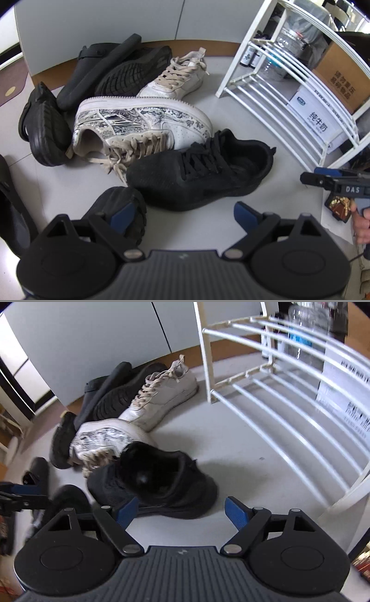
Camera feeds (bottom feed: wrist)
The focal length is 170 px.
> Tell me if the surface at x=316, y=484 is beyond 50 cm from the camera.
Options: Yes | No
No
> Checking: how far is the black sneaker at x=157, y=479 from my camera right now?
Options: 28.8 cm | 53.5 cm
28.8 cm
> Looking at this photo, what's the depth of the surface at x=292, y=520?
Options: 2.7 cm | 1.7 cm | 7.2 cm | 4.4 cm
7.2 cm
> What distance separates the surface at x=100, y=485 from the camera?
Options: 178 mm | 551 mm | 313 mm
313 mm
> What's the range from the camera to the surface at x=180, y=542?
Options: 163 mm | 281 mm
281 mm
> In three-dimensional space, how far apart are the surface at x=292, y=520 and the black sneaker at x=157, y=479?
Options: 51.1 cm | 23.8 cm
23.8 cm
